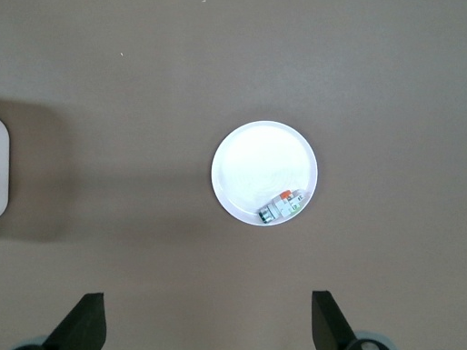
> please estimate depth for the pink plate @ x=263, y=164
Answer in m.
0.625 metres
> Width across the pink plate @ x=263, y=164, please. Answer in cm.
18.6 centimetres
